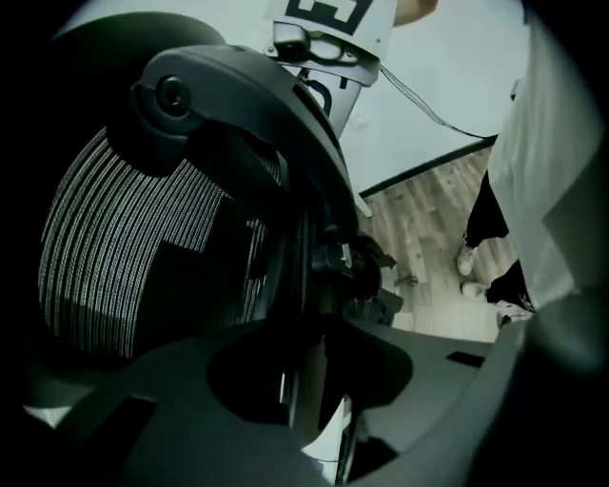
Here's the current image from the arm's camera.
what depth is pixel 395,323 at
76 centimeters.
